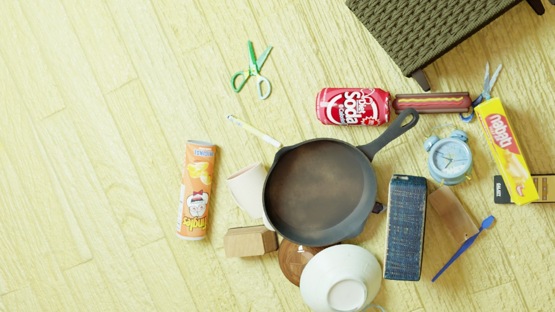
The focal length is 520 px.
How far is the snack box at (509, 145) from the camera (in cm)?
96.6
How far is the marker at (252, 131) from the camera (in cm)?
111.1
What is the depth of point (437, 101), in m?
0.994
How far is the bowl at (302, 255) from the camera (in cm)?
110.3
